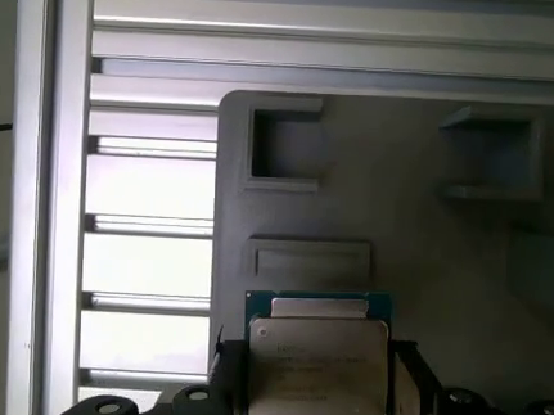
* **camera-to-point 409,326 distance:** 25 centimeters
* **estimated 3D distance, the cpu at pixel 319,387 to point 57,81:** 20 centimeters
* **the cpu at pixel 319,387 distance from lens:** 15 centimeters
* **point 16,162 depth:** 25 centimeters
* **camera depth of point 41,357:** 26 centimeters
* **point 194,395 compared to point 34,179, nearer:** Point 194,395
